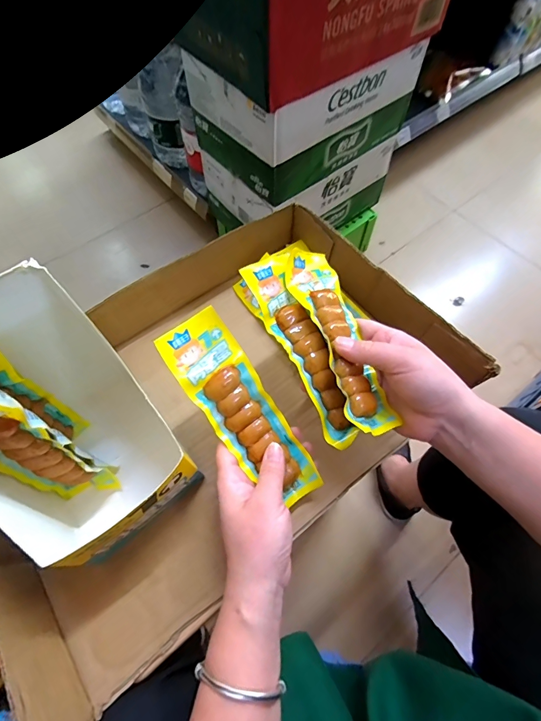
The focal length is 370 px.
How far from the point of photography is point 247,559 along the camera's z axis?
249mm

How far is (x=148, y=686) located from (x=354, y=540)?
53.1cm

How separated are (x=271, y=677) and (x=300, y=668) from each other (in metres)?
0.217

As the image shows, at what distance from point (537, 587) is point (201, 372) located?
367mm

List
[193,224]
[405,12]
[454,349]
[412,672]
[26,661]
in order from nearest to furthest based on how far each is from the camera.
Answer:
[26,661], [454,349], [412,672], [405,12], [193,224]

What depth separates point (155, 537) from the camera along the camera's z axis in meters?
0.320

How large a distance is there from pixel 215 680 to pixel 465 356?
0.318 meters

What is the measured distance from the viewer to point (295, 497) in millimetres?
310

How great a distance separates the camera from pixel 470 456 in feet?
0.906

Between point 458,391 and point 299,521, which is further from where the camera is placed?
point 299,521

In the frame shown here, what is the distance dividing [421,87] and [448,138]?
340 mm

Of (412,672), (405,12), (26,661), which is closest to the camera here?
(26,661)

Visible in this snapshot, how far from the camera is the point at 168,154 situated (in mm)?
1074

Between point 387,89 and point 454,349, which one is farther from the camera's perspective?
point 387,89

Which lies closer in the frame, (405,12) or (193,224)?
(405,12)

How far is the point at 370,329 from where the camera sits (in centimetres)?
31.6

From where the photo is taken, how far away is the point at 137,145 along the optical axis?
117.6 cm

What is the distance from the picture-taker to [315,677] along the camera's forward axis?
398mm

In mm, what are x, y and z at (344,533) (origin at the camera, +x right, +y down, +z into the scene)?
(149, 348, 734)

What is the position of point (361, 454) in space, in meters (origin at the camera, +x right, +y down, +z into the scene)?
(0.087, 0.089, 0.347)

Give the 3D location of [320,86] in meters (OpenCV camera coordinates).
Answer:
(0.078, -0.431, 0.575)

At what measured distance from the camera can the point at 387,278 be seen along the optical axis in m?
0.369

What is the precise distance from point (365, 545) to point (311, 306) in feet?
2.011
